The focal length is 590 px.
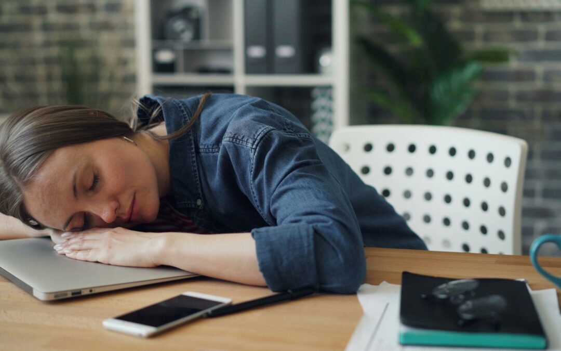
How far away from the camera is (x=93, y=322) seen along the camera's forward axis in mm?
743

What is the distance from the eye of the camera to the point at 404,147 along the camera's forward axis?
1.54 metres

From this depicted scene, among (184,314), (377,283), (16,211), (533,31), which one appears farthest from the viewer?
(533,31)

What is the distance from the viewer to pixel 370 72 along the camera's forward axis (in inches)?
116

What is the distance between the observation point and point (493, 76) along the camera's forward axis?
2777 millimetres

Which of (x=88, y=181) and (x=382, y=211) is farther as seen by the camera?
(x=382, y=211)

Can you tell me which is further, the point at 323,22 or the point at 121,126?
the point at 323,22

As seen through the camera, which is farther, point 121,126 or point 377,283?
point 121,126

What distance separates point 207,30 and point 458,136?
5.86ft

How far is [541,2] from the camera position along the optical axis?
2.65 metres

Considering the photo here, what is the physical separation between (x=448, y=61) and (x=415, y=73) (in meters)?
0.17

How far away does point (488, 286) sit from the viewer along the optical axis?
757mm

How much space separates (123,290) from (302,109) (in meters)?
2.27

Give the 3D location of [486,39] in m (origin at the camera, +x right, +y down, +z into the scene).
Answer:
(0.96, -0.63, 2.76)

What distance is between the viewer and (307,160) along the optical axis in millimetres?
955

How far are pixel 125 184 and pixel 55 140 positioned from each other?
0.45 feet

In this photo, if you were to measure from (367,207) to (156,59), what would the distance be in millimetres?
1866

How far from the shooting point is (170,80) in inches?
111

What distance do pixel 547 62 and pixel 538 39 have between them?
0.36 feet

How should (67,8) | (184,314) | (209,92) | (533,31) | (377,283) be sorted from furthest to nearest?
(67,8) > (533,31) > (209,92) > (377,283) > (184,314)

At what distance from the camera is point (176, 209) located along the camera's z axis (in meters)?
1.19

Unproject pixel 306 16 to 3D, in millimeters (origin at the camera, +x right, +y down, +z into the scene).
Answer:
(117, -712, 2664)

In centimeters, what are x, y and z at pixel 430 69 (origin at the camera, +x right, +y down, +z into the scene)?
(63, -45, 251)
